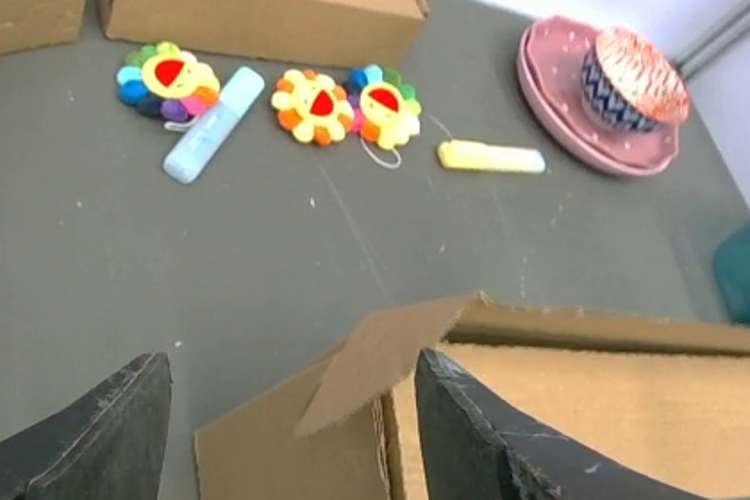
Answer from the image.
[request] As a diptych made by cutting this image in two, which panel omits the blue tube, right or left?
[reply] right
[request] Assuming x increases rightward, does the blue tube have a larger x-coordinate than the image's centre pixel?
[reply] no
